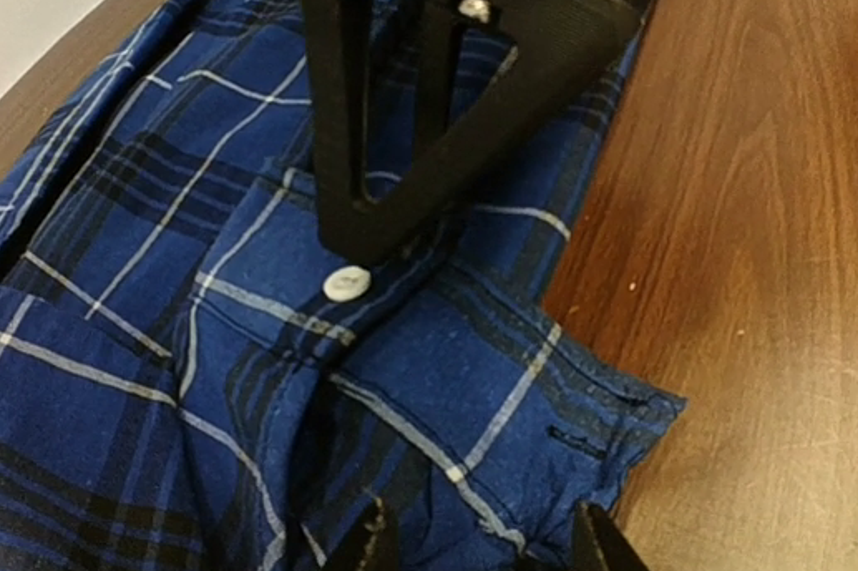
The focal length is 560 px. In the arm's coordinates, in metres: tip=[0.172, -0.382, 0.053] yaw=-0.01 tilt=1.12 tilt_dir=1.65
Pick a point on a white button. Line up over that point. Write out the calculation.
White button: pixel (352, 286)
Spot straight below the gripper: (506, 550)
Gap right in the picture ≈ -0.038 m
Gap up in the picture ≈ 0.065 m
Picture right, in the arm's axes = (cos(yaw), sin(yaw)) = (cos(-0.01), sin(-0.01)) = (1.000, -0.010)
Picture up, in the arm's axes = (-sin(yaw), cos(yaw)) = (0.010, 1.000)
Move = gap right · picture right + gap up · picture up = -0.038 · (1.000, -0.010) + 0.065 · (0.010, 1.000) = (-0.037, 0.065) m
Target = tip + move = (0.172, -0.382) + (-0.037, 0.065) = (0.135, -0.317) m
Distance to move = √((-0.037)² + 0.065²) = 0.075 m
Lined up before moving (within 0.02 m)? 0.075 ≥ 0.02, so no
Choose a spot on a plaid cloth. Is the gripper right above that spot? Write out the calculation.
Plaid cloth: pixel (171, 424)
Spot straight below the gripper: (506, 550)
Gap right in the picture ≈ -0.088 m
Gap up in the picture ≈ 0.026 m
Picture right, in the arm's axes = (cos(yaw), sin(yaw)) = (cos(-0.01), sin(-0.01)) = (1.000, -0.010)
Picture up, in the arm's axes = (-sin(yaw), cos(yaw)) = (0.010, 1.000)
Move = gap right · picture right + gap up · picture up = -0.088 · (1.000, -0.010) + 0.026 · (0.010, 1.000) = (-0.088, 0.027) m
Target = tip + move = (0.172, -0.382) + (-0.088, 0.027) = (0.084, -0.355) m
Distance to move = √((-0.088)² + 0.027²) = 0.092 m
Lined up (within 0.02 m)? 0.092 ≥ 0.02, so no
